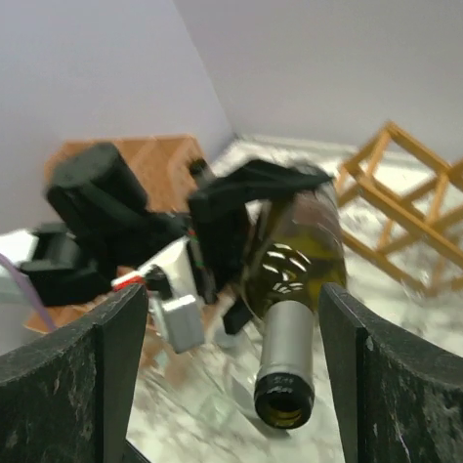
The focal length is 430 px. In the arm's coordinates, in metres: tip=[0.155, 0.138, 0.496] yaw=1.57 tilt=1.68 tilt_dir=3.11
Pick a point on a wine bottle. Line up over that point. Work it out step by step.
Wine bottle: at (294, 258)
Where the gripper would land: (288, 382)
Error right in the image ≈ 0.005 m
Error up in the image ≈ 0.093 m
Image right, in the arm's axes = (cos(yaw), sin(yaw)) = (cos(1.57), sin(1.57)) = (0.001, 1.000)
Image up, in the arm's axes = (-sin(yaw), cos(yaw)) = (-1.000, 0.001)
Move = error right * image right + error up * image up = 0.005 * (0.001, 1.000) + 0.093 * (-1.000, 0.001) = (-0.093, 0.005) m
Target = tip + move = (0.155, 0.138) + (-0.093, 0.005) = (0.062, 0.143) m
Length of the move = sqrt((-0.093)^2 + 0.005^2) = 0.093 m
Already lined up (within 0.02 m)? 0.093 >= 0.02, so no
